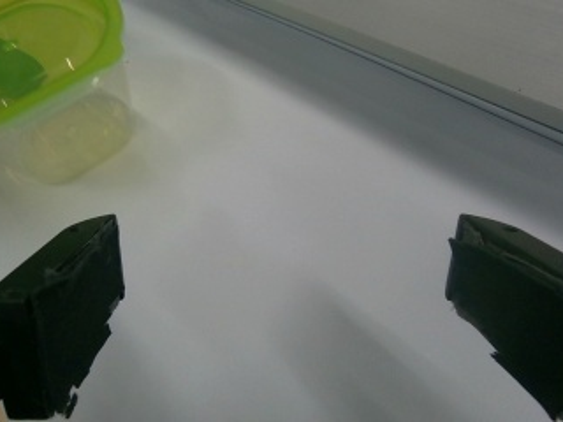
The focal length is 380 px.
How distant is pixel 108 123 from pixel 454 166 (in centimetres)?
18.8

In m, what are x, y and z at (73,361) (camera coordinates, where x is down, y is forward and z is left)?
(0.028, 0.068, 0.039)

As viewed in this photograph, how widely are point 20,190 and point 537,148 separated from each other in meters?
0.258

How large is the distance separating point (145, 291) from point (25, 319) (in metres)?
0.105

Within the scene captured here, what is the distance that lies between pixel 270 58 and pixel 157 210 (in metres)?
0.123

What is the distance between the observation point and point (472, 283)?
0.087 meters

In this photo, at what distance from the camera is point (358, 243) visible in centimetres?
16.3

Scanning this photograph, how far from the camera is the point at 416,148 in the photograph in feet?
0.620

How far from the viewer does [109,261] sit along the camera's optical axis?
0.270 feet

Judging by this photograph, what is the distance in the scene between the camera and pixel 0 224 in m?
0.184

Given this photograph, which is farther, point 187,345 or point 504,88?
point 504,88

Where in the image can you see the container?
(11,80)

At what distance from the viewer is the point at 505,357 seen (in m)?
0.080

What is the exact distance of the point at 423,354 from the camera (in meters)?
0.137

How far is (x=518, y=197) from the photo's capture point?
0.554 feet

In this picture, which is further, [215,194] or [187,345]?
[215,194]

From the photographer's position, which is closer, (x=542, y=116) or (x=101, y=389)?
(x=101, y=389)

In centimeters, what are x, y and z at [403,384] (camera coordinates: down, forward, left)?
(5.9, 13.2, -4.1)
